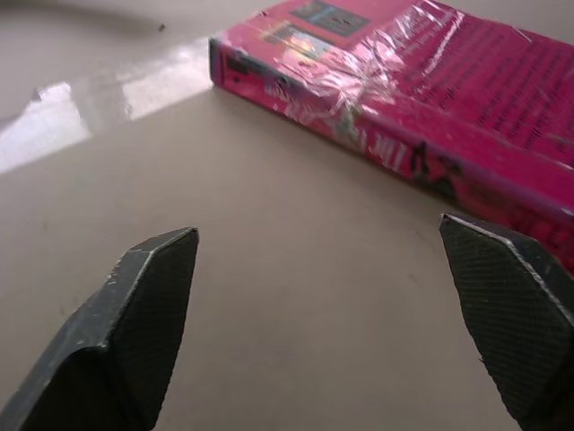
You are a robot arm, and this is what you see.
Q: How far from the camera would you say pixel <542, 118> is?
A: Pixel <542, 118> has a depth from the camera of 182mm.
Q: What's the depth to pixel <137, 248>?
A: In camera coordinates, pixel <137, 248> has a depth of 77mm.
Q: Estimate the camera's range to pixel <174, 102>.
A: Pixel <174, 102> has a depth from the camera of 203mm.
Q: what is distance of pixel <543, 355> to the camera
A: The distance from the camera to pixel <543, 355> is 61mm.
Q: Along the viewing direction, how far away is pixel <493, 249>?
A: In this image, the depth of pixel <493, 249> is roughly 74mm.
Q: Depth estimate for pixel <505, 308>, please.
A: The distance from the camera to pixel <505, 308> is 71mm.
Q: What's the range from the camera to pixel <479, 305>?
A: The z-distance from the camera to pixel <479, 305> is 81mm.
